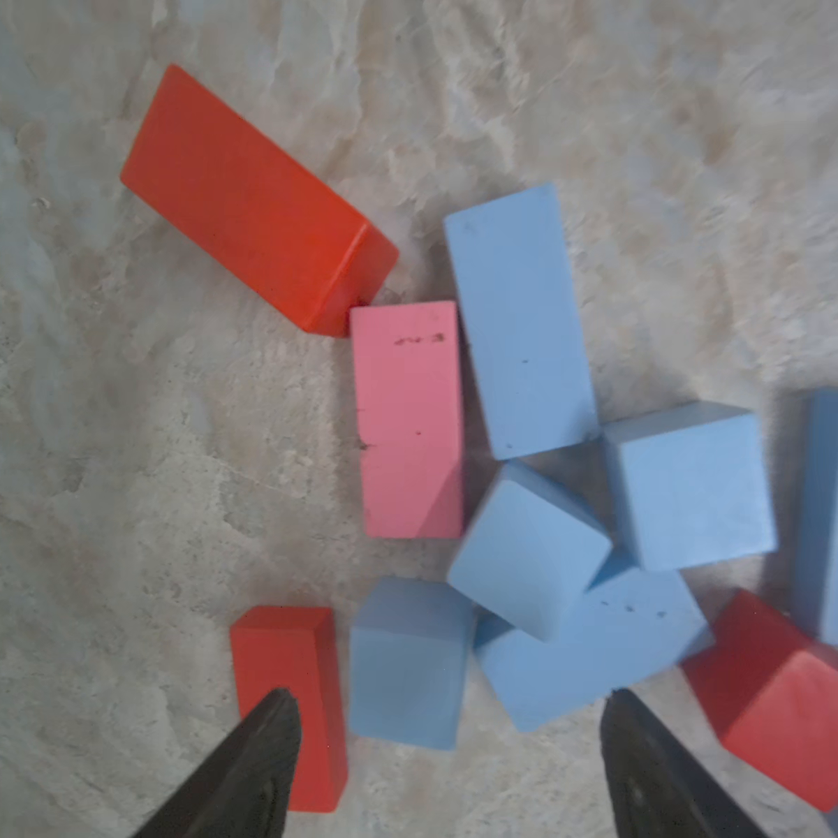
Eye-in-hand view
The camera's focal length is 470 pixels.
Of the two, the blue cube and the red brick, which one is farther back?
(1) the red brick
(2) the blue cube
(1) the red brick
